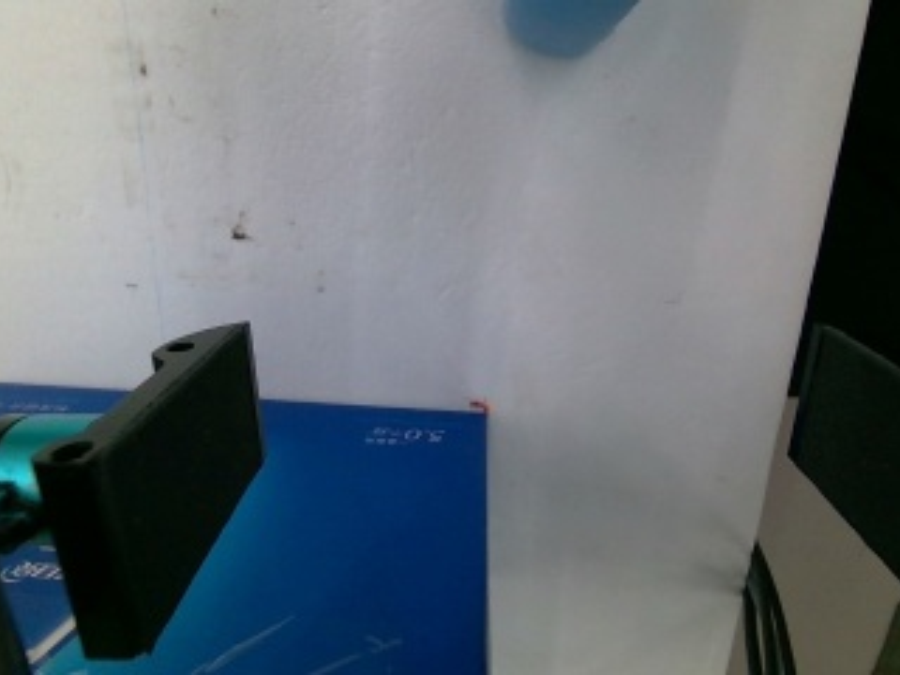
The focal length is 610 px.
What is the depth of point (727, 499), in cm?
30.8
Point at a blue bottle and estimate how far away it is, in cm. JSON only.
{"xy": [561, 26], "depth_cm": 24.5}
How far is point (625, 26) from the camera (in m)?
0.244
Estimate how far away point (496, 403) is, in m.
0.294
